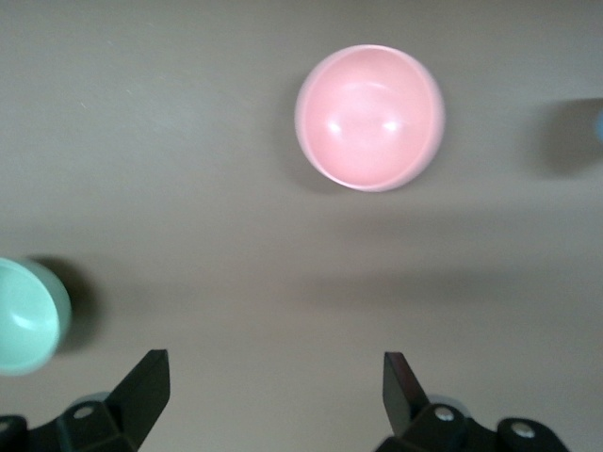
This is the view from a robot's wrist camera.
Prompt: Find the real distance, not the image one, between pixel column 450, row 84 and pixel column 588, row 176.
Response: Looks like 18.6 centimetres.

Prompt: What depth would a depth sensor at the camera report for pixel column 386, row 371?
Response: Around 14.0 centimetres.

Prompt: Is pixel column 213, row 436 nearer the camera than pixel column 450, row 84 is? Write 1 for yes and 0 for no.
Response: 0

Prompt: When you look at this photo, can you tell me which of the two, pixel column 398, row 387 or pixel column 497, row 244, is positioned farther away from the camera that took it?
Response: Pixel column 497, row 244 is the more distant one.

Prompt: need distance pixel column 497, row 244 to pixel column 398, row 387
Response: Close to 35.5 centimetres.

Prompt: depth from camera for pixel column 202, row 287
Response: About 44.6 centimetres.

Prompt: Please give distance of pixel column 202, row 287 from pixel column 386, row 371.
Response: That's roughly 34.4 centimetres.

